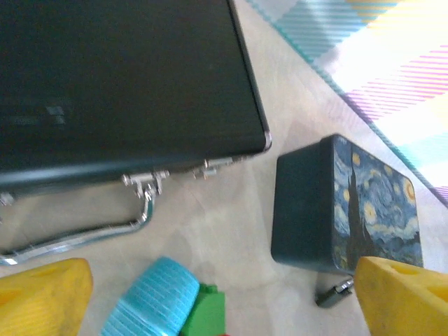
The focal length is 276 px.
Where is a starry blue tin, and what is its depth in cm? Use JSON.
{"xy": [378, 203], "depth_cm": 28.4}
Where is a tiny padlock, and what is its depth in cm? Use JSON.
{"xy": [334, 294], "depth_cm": 28.7}
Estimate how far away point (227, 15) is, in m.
0.231
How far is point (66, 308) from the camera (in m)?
0.080
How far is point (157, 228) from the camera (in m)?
0.222
